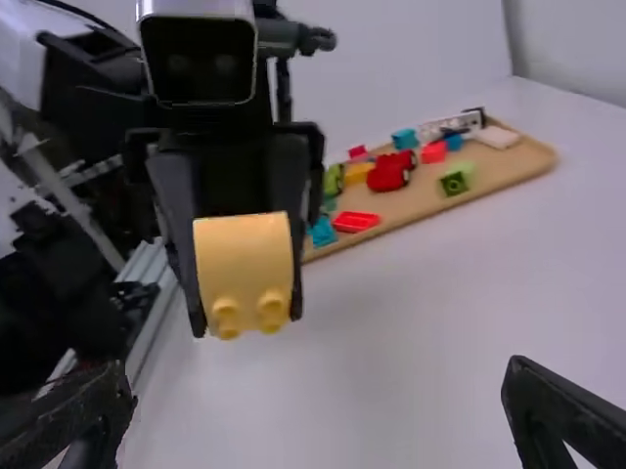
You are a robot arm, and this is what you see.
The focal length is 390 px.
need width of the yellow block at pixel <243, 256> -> roughly 3.0 cm
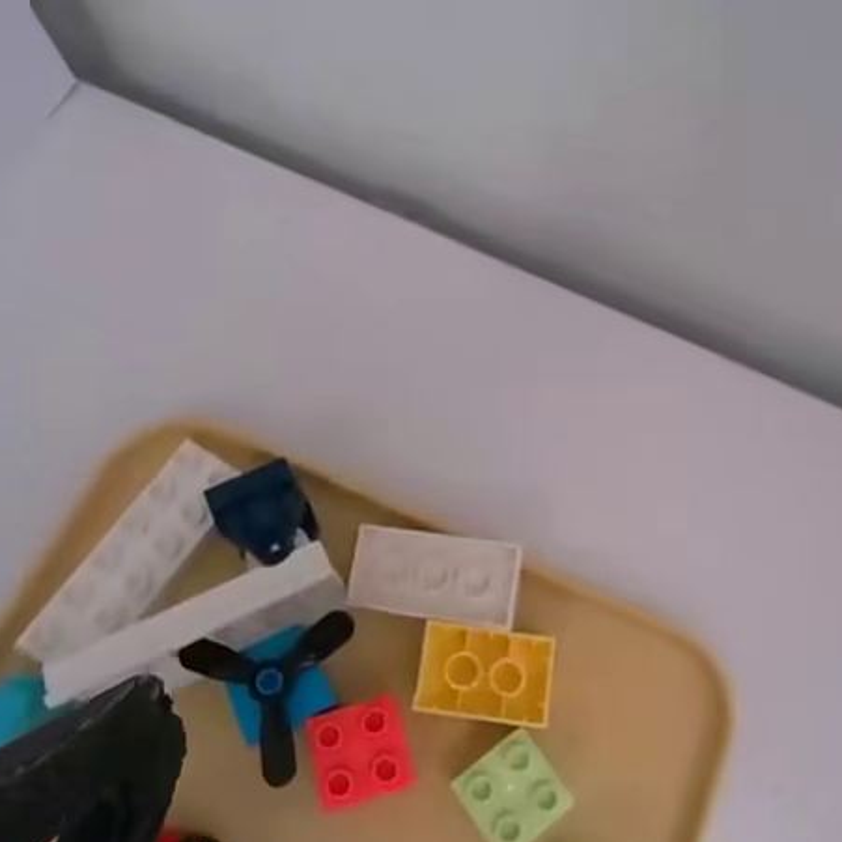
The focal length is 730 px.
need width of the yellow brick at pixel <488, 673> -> roughly 3.1 cm
